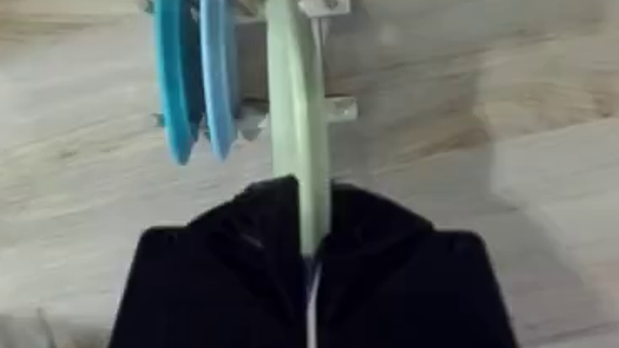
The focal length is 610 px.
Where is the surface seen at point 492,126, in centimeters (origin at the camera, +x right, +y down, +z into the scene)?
(11.8, -3.1, 39.4)

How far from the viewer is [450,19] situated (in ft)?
1.281

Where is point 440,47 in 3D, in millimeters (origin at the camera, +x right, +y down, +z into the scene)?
(85, -82, 393)

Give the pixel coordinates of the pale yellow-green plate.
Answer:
[298, 109]

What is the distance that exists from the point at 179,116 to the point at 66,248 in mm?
184

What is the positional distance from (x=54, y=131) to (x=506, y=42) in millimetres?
309

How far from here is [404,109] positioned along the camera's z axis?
1.308ft

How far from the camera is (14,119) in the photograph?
0.425 meters

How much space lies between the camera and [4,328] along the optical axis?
0.440 meters

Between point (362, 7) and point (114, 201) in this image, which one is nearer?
point (362, 7)

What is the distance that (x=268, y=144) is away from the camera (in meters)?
0.408

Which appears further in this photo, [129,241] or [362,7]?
[129,241]

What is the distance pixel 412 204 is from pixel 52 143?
0.822 ft

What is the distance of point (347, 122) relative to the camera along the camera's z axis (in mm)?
403

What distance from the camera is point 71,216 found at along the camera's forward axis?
428mm

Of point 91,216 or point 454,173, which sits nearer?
point 454,173

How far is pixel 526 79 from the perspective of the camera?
39.0cm

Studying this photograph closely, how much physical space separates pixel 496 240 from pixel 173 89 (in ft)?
0.760
